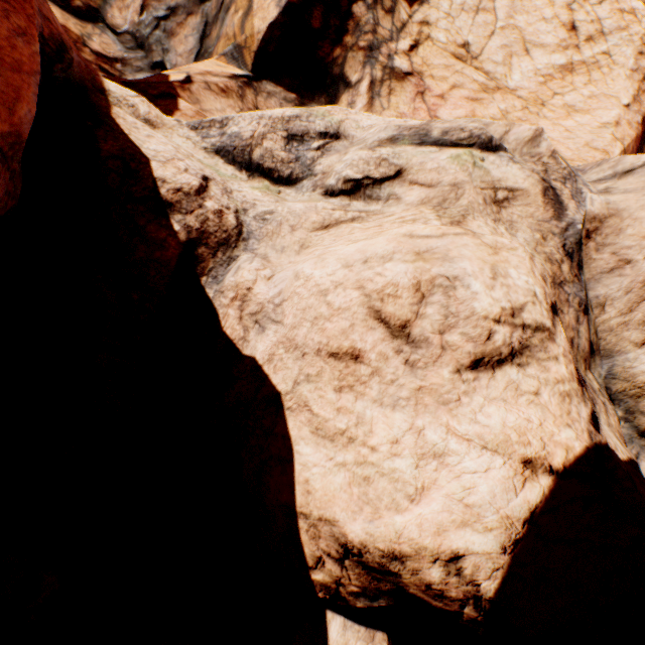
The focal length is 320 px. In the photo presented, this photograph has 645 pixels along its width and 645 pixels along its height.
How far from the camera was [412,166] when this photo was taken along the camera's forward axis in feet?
13.7

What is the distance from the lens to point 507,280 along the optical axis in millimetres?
2451

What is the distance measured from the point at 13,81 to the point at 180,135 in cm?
264

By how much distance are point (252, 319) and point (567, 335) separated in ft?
10.7

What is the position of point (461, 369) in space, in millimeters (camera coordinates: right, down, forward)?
(996, 337, 2318)

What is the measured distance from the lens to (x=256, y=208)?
4688 millimetres

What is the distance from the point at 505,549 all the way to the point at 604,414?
188 cm

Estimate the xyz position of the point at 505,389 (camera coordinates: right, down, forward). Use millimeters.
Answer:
(1260, 461, 2221)

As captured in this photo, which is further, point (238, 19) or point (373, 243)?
point (238, 19)

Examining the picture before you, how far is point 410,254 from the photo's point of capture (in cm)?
276

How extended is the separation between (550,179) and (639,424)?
2.88 metres

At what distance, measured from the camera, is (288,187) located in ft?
17.0

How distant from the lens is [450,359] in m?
2.37

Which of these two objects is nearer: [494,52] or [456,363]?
[456,363]

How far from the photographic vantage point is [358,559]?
95.2 inches

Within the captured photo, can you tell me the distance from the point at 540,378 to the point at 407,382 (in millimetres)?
896

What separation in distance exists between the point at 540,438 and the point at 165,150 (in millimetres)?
5319

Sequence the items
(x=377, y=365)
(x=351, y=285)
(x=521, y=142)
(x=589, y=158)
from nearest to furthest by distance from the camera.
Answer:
1. (x=377, y=365)
2. (x=351, y=285)
3. (x=521, y=142)
4. (x=589, y=158)

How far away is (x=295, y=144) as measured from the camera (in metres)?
5.33

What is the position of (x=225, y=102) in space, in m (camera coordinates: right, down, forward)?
(-2.75, -6.22, 9.11)

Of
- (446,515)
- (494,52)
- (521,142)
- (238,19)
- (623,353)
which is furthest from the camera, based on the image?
(494,52)

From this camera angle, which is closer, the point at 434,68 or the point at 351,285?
the point at 351,285

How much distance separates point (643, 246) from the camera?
134 inches
